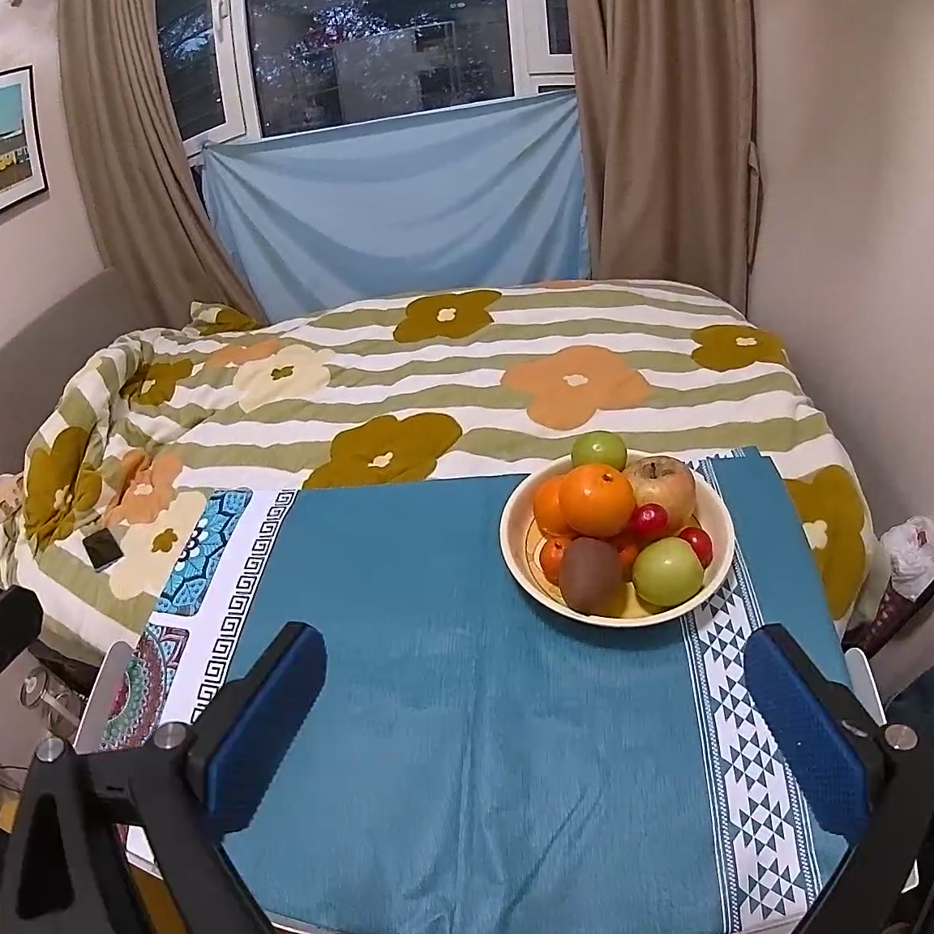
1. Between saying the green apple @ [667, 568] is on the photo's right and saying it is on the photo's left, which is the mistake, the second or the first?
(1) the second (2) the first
1
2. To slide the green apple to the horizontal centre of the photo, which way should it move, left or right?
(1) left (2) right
1
